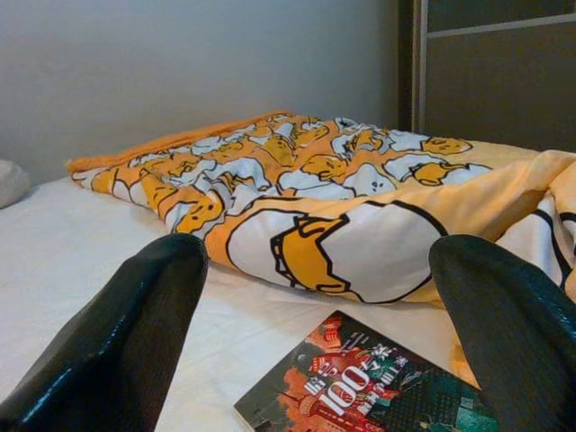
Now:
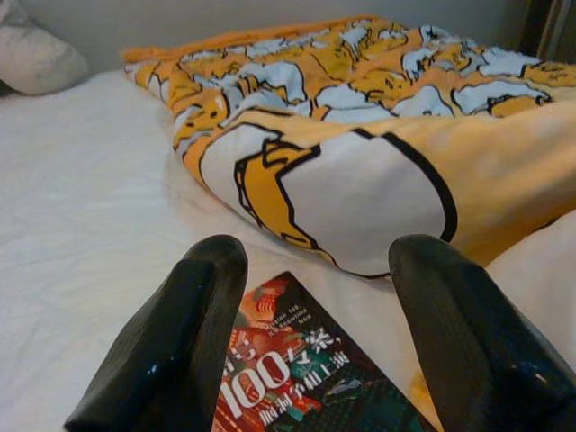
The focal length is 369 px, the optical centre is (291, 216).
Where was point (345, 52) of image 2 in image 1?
[284, 144]
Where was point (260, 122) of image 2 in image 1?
[278, 207]
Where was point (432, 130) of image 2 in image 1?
[425, 195]
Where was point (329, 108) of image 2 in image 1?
[295, 189]
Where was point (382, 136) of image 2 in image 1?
[391, 203]
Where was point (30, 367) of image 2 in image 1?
out of view
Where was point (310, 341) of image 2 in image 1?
[375, 354]
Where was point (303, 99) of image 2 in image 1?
[268, 185]
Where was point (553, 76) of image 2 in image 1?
[441, 147]
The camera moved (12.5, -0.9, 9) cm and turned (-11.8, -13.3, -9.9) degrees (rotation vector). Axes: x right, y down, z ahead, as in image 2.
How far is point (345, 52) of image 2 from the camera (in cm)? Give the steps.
Same point in image 1: (284, 144)
Lens distortion: small
Corrected for the turn = (284, 144) rotated by (11.8, 13.3, 9.9) degrees = (394, 65)
Parallax in x = 394 − 345 = 49 px
Pixels from centre = 394 − 291 = 103 px
Depth = (focal length × move right − pixels from centre × move ahead) ÷ parallax = (369 × 12.5 − 103 × 9) ÷ 49 = (4612.5 − 927) ÷ 49 = 3685.5 ÷ 49 = 75.2 cm
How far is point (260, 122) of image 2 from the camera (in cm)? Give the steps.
Same point in image 1: (278, 207)
Lens distortion: small
Corrected for the turn = (278, 207) rotated by (11.8, 13.3, 9.9) degrees = (374, 134)
Parallax in x = 374 − 260 = 114 px
Pixels from centre = 374 − 291 = 83 px
Depth = (focal length × move right − pixels from centre × move ahead) ÷ parallax = (369 × 12.5 − 83 × 9) ÷ 114 = (4612.5 − 747) ÷ 114 = 3865.5 ÷ 114 = 33.9 cm
